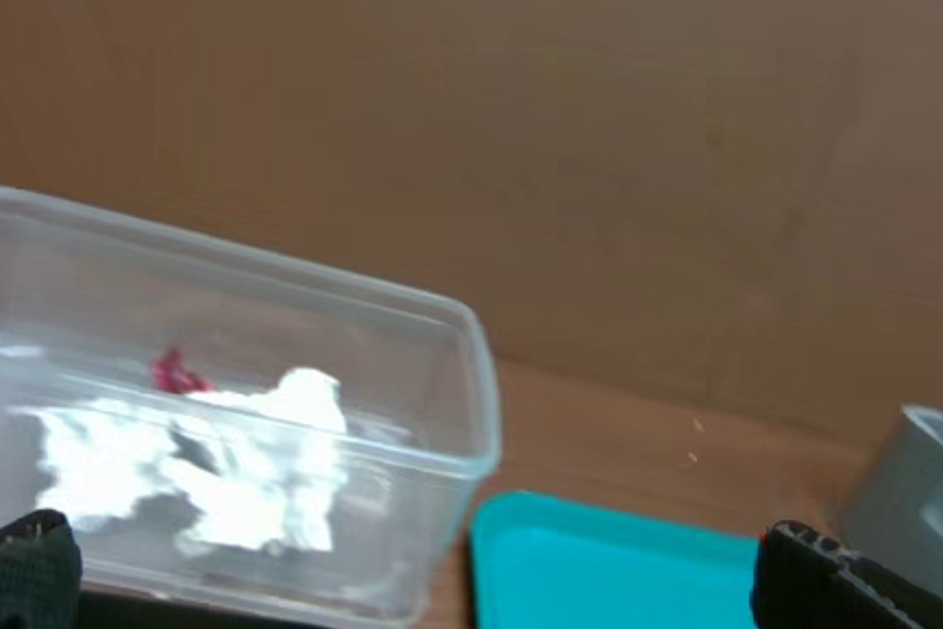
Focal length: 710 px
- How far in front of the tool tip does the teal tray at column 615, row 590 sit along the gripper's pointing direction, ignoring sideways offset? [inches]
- The forward offset of the teal tray at column 615, row 590 from the gripper's fingertips along the approach axis is 8.8 inches.
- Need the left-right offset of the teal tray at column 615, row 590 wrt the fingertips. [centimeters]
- The arm's lateral step to align the jaws with the teal tray at column 615, row 590 is 11.4 centimeters right.
